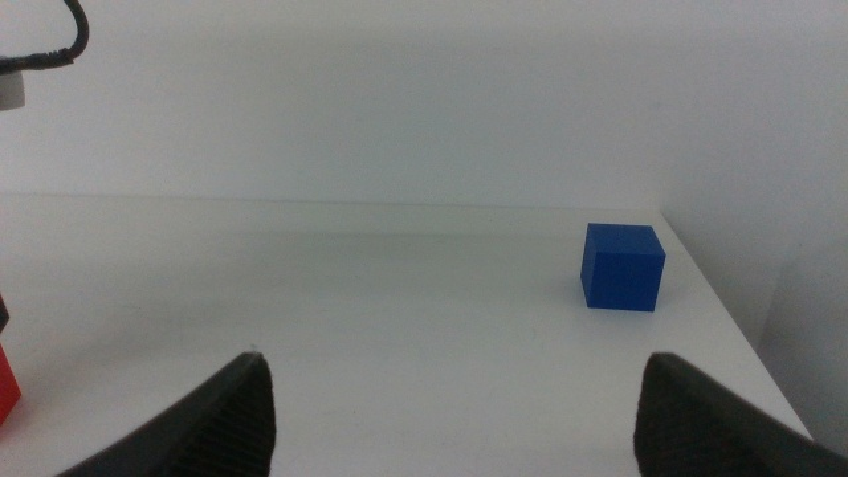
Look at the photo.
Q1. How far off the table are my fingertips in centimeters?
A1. 18.2 centimeters

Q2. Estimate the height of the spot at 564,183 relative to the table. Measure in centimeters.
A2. 3.0 centimeters

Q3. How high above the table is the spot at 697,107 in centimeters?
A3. 11.6 centimeters

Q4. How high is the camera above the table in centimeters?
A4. 26.3 centimeters

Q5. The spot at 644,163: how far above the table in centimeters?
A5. 5.6 centimeters

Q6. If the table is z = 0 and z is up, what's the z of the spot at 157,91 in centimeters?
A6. 11.4 centimeters

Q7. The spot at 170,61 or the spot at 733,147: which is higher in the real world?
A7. the spot at 170,61

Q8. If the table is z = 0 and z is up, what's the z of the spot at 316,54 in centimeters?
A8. 15.6 centimeters

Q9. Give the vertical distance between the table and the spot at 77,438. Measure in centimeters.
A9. 0.0 centimeters

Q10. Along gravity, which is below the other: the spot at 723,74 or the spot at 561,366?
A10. the spot at 561,366

